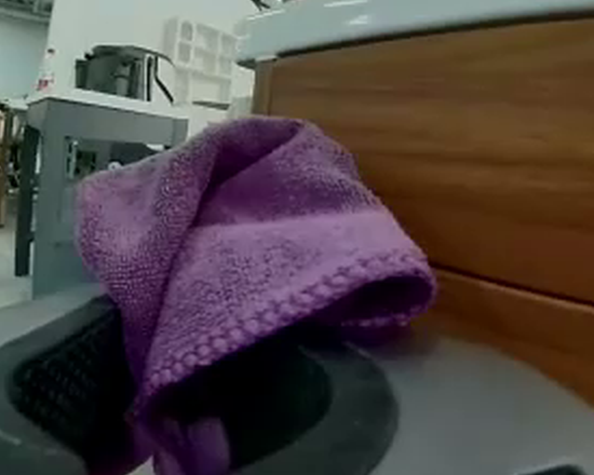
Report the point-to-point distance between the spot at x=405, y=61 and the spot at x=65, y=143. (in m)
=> roughly 0.770 meters
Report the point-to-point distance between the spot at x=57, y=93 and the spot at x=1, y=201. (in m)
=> roughly 1.438 meters
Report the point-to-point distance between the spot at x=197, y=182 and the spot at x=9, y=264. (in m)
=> roughly 1.662 meters
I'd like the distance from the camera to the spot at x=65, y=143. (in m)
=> roughly 0.608 meters
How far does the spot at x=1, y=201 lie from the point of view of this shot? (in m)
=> roughly 1.390 meters
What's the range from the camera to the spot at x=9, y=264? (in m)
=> roughly 1.174 meters
